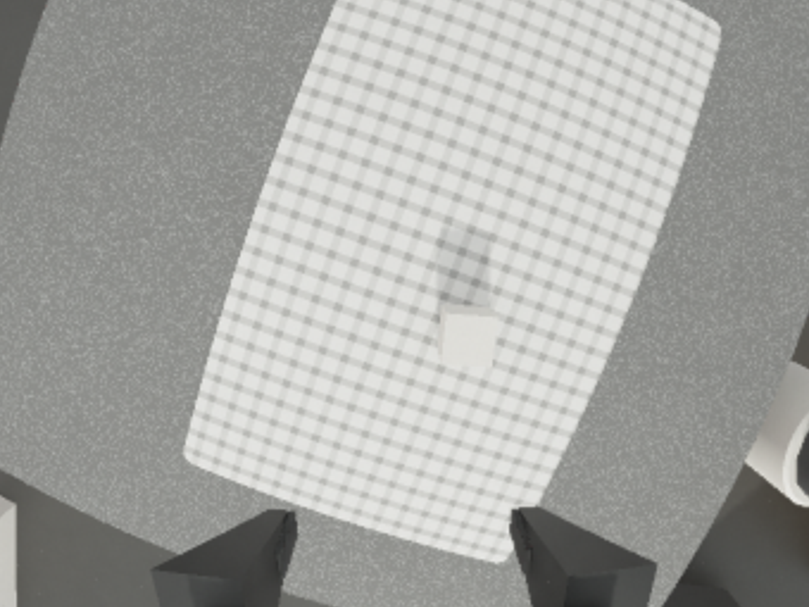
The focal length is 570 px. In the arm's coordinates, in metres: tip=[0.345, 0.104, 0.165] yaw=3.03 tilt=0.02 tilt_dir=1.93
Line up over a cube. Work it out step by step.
Cube: pixel (467, 336)
Spot straight below the gripper: (398, 360)
Offset right in the picture ≈ 0.035 m
Offset up in the picture ≈ 0.019 m
Picture right, in the arm's axes = (cos(yaw), sin(yaw)) = (cos(3.03), sin(3.03)) = (-0.994, 0.111)
Picture up, in the arm's axes = (-sin(yaw), cos(yaw)) = (-0.111, -0.994)
Move = offset right × picture right + offset up × picture up = 0.035 × (-0.994, 0.111) + 0.019 × (-0.111, -0.994) = (-0.037, -0.015) m
Target = tip + move = (0.345, 0.104) + (-0.037, -0.015) = (0.308, 0.089) m
Length of the move = √((-0.037)² + (-0.015)²) = 0.040 m
Already lined up (within 0.02 m)? 0.040 ≥ 0.02, so no
